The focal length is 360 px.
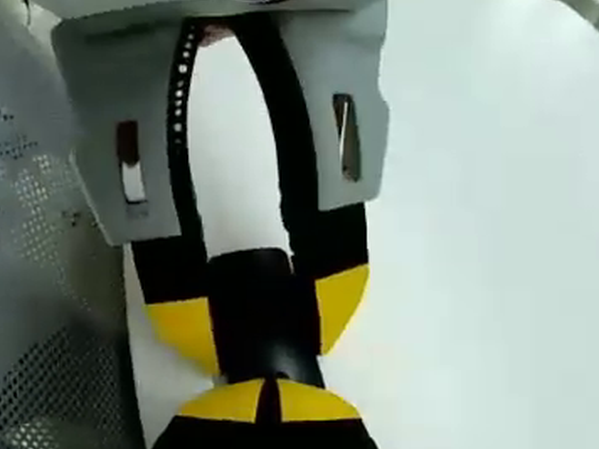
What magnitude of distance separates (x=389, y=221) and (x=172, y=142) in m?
0.138

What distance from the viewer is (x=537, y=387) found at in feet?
0.501

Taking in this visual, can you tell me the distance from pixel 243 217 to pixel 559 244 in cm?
22.1

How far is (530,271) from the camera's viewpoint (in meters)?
0.193

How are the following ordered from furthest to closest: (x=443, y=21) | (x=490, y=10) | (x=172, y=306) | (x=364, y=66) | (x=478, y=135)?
(x=490, y=10), (x=443, y=21), (x=478, y=135), (x=172, y=306), (x=364, y=66)

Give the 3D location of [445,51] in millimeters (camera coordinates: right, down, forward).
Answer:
(162, -183, 328)

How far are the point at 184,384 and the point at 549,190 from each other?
0.286 m

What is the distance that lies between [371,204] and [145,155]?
0.140 metres

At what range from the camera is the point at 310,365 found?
147mm

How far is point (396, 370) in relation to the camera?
0.513 feet

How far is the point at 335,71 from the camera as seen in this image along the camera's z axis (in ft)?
0.325

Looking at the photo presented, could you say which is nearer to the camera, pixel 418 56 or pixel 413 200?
pixel 413 200

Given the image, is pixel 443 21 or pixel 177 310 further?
pixel 443 21

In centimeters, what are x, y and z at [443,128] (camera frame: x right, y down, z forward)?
(11.3, -7.3, 25.3)

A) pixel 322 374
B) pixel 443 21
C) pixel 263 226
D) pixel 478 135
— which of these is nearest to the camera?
pixel 322 374

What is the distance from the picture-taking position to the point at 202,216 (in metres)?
0.188

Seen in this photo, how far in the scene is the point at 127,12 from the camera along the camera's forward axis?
0.212 ft

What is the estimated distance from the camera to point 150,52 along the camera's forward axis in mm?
80

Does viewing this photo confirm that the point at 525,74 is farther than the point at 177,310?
Yes

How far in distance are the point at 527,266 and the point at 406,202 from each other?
94mm

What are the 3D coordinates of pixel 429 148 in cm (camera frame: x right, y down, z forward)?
(9.4, -5.3, 23.8)

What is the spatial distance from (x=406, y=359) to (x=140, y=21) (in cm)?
17.3

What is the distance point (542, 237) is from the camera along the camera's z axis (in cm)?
20.8
